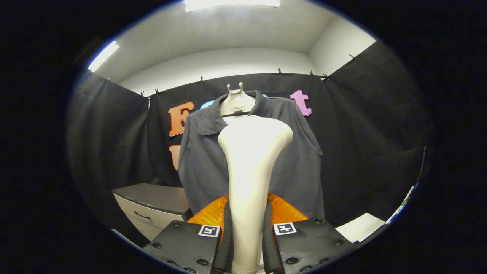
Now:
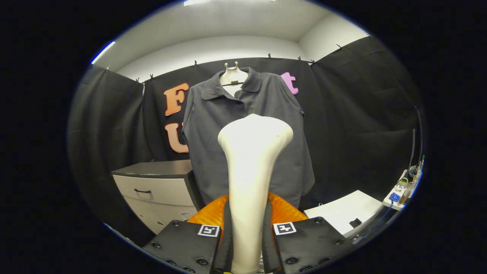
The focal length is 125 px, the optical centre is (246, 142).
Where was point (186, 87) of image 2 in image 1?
[191, 107]
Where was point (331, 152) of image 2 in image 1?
[344, 176]
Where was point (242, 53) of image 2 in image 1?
[251, 68]
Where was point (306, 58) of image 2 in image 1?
[318, 72]
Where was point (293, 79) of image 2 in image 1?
[305, 98]
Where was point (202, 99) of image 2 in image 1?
[199, 134]
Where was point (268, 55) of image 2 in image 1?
[278, 71]
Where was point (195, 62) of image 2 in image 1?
[201, 78]
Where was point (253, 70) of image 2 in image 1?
[261, 95]
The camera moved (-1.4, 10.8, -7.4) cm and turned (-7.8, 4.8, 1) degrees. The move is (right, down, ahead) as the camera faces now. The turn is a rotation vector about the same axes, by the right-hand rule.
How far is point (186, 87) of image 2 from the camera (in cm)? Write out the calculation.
Same point in image 1: (191, 107)
Lens distortion: too large to triangulate
Depth by eye: about 101.8 cm
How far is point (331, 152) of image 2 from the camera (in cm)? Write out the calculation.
Same point in image 1: (344, 176)
Lens distortion: too large to triangulate
Depth by eye: about 101.0 cm
